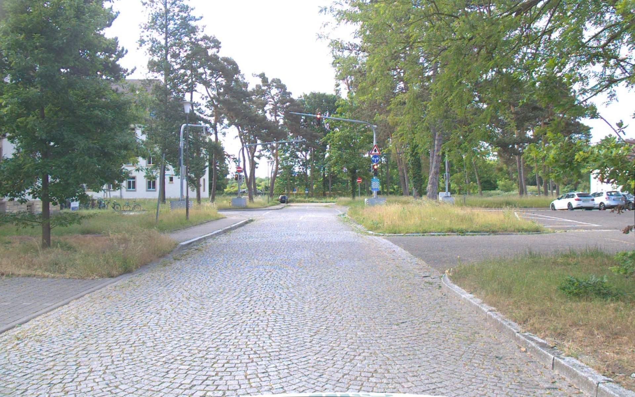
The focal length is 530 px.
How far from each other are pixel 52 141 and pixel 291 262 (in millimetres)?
6232

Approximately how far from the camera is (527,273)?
8.04 m

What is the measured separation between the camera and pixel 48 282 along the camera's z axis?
10.1 metres

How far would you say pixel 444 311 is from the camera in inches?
281

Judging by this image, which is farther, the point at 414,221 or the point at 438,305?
the point at 414,221

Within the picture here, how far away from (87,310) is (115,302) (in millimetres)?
465

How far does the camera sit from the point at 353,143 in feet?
232

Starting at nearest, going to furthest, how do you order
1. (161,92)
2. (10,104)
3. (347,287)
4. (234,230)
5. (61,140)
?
(347,287) → (10,104) → (61,140) → (234,230) → (161,92)

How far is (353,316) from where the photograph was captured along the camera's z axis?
262 inches

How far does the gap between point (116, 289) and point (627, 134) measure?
8.12 meters

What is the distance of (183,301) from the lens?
7.73 m

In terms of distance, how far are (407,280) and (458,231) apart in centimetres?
1129

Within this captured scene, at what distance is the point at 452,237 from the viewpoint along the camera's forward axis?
59.2ft

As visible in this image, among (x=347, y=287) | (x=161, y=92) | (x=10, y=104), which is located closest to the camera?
(x=347, y=287)

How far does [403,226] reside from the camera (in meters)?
21.0

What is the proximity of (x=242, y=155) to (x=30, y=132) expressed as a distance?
169ft

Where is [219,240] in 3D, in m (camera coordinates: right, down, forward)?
(-3.48, 1.46, 18.04)

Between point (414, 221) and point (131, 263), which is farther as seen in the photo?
point (414, 221)

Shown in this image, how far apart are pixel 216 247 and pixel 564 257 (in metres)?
9.54

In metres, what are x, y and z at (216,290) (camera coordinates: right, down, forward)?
(-1.68, 1.44, 8.46)

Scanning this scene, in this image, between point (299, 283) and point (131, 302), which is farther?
point (299, 283)

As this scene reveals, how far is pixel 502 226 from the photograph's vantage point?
67.8 ft

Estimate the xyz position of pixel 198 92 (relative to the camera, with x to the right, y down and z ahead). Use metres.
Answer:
(-12.92, -10.27, 55.70)
